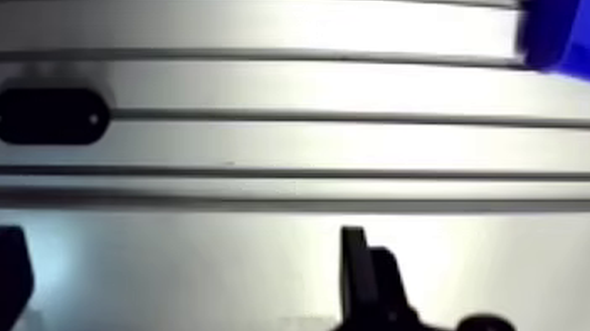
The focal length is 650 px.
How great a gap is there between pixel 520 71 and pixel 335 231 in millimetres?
204

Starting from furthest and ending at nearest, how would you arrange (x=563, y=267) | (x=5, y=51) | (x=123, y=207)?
(x=563, y=267)
(x=123, y=207)
(x=5, y=51)

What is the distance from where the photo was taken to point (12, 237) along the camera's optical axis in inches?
6.16

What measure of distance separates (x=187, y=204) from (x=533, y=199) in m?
0.305

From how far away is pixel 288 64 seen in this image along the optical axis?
1.619ft

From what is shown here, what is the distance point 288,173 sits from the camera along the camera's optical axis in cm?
53.5

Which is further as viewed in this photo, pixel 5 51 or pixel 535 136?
pixel 535 136

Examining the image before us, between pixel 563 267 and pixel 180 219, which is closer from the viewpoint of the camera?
pixel 180 219

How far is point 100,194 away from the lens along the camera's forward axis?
531 mm

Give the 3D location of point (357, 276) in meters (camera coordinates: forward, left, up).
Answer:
(0.137, -0.013, -0.024)

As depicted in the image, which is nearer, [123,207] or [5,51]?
[5,51]

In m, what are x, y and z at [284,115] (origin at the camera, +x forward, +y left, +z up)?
(0.516, 0.008, 0.040)

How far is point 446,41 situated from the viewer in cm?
49.0

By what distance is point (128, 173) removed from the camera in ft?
1.729

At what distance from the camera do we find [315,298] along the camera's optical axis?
57.4cm

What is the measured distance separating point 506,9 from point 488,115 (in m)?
0.091

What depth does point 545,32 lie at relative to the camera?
45.3cm

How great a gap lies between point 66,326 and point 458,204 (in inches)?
14.88

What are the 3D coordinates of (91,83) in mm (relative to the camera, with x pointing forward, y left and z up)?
(492, 161, 65)

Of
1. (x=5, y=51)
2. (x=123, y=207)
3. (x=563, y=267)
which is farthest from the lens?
(x=563, y=267)

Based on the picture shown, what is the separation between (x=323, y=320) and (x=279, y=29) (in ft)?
0.871

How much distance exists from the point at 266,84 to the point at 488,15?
18.4 centimetres

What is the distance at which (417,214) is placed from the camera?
53.8 cm
